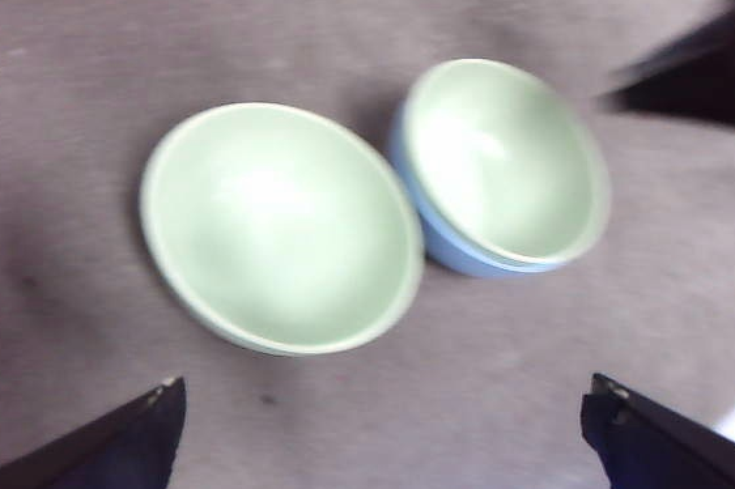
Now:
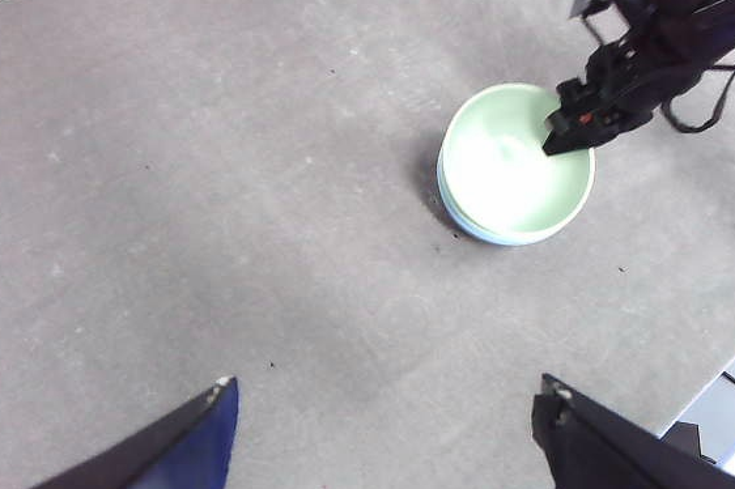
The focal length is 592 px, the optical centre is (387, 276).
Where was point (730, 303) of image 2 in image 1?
out of view
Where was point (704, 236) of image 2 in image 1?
out of view
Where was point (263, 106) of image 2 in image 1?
out of view
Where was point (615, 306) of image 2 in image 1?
[678, 278]
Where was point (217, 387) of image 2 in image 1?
on the gripper
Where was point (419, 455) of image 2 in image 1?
[460, 372]
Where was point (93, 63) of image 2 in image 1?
out of view
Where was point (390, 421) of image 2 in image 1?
[431, 321]
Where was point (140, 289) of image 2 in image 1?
[130, 42]
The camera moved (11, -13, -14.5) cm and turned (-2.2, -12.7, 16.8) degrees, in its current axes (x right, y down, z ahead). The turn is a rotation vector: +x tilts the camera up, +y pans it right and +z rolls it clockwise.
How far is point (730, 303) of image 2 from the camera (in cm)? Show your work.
Same point in image 1: out of view, so can't triangulate
Estimated depth: about 58.9 cm
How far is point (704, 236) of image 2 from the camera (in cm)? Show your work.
Same point in image 1: out of view, so can't triangulate
Estimated depth: about 62.3 cm
